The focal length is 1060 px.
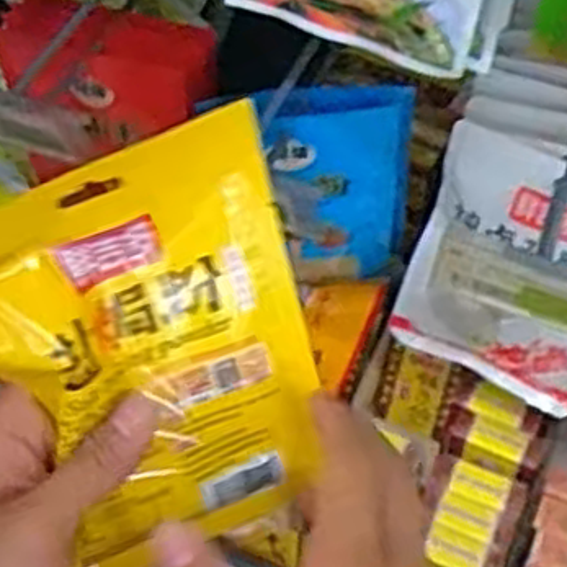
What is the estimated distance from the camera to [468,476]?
2.303 ft

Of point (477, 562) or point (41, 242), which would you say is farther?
point (477, 562)

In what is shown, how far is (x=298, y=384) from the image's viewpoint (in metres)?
0.433

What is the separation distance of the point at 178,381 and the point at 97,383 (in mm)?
37

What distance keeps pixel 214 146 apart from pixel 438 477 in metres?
0.391

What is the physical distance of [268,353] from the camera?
42.6 cm

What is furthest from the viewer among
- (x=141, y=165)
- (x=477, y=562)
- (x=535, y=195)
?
(x=477, y=562)

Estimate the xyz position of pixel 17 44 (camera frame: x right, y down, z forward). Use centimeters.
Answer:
(-16.8, -15.1, 66.2)

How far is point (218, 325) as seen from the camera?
0.419 metres

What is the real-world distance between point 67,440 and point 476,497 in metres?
0.367

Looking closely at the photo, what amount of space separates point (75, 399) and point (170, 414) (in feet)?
0.123

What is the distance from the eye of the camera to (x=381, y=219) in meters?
0.657

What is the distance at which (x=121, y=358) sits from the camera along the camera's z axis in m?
0.412

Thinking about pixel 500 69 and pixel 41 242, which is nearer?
pixel 41 242

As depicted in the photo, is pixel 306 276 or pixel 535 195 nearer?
pixel 535 195

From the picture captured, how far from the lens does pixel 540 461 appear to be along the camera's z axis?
708 mm

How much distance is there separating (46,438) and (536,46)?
26.8 centimetres

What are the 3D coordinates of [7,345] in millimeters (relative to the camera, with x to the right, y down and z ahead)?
(-99, 21, 386)

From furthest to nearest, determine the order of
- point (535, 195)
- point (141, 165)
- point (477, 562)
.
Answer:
point (477, 562), point (535, 195), point (141, 165)

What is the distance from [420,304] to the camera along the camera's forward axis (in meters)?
0.651

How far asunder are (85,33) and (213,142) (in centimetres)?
25.9

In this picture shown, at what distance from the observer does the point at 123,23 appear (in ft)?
2.021

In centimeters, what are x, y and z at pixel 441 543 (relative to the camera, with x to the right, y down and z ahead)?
(10.0, 16.1, 68.1)
